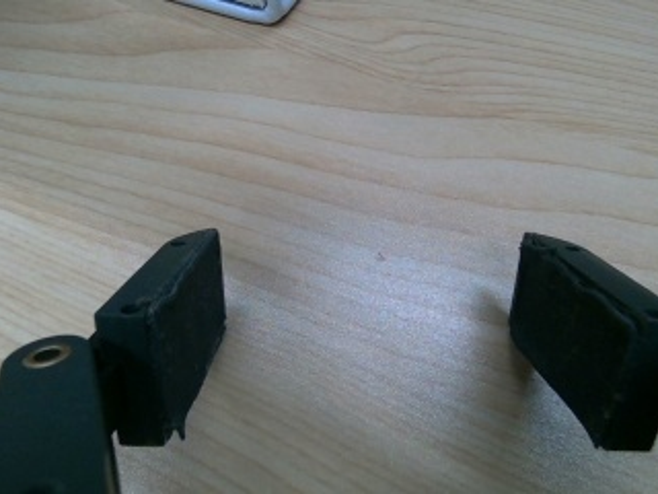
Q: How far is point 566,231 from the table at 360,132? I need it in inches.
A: 2.5
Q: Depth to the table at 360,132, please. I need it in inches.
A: 5.3
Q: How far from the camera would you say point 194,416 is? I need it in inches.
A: 3.8
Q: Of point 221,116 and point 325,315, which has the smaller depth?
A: point 325,315
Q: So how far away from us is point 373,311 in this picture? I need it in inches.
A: 4.2
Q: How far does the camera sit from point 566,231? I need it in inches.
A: 4.6
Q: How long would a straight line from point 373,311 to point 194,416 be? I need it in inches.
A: 1.8
